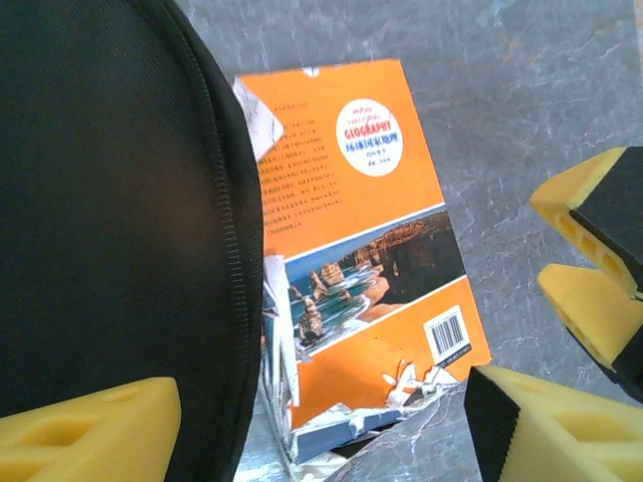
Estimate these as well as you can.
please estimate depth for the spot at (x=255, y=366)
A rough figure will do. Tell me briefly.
Roughly 8 inches from the viewpoint.
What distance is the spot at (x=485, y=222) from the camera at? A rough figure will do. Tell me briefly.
About 12 inches from the camera.
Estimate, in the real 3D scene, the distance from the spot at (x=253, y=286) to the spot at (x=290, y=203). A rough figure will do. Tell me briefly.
Estimated: 2 inches.
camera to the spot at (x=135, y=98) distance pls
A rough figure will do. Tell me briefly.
8 inches or so.
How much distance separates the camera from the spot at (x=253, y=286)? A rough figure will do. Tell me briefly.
8 inches, roughly.
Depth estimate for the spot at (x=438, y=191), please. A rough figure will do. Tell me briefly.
Around 11 inches.
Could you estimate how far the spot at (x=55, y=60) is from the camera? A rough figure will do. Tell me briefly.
Looks like 7 inches.
